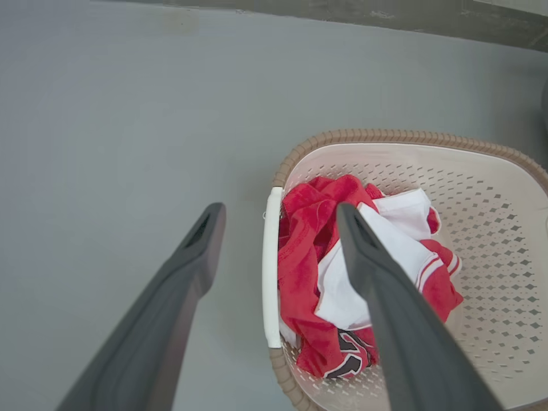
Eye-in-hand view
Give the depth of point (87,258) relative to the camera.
That's 309 mm.

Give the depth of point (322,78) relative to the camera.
That's 422 mm.

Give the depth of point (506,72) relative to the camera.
That's 489 mm.

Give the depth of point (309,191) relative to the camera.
That's 279 mm.

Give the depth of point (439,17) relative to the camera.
That's 467 mm.

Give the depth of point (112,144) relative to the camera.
That's 347 mm.

